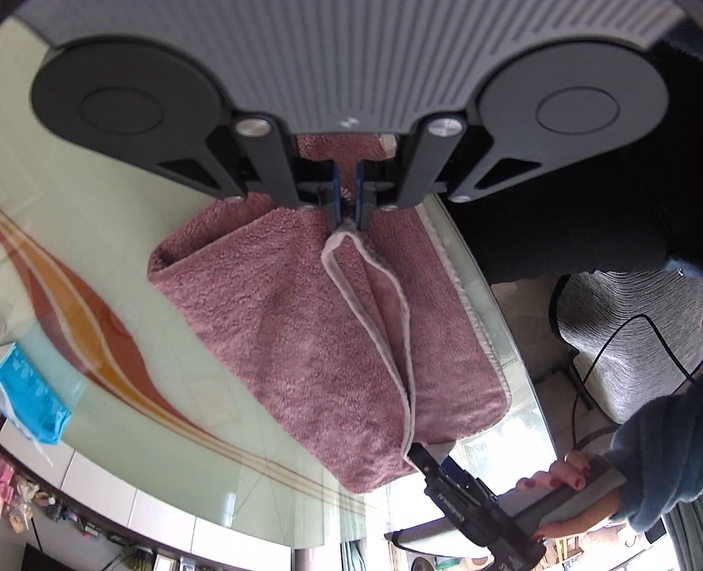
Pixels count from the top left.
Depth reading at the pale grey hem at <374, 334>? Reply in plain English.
The camera is 9.0 inches from the pale grey hem at <374, 334>.
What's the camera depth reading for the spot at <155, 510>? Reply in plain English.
Somewhere near 45.0 inches.
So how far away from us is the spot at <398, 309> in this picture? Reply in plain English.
8.8 inches.
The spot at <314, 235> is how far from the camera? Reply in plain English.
The depth is 6.6 inches.
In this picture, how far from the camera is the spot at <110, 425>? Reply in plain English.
12.4 inches.
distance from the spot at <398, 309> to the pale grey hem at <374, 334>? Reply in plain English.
Best guess: 1.0 inches.
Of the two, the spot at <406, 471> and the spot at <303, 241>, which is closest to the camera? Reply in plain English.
That's the spot at <303, 241>.
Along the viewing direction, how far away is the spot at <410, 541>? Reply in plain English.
Roughly 32.5 inches from the viewpoint.
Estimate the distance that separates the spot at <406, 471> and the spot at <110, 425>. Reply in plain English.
Best guess: 15.5 inches.
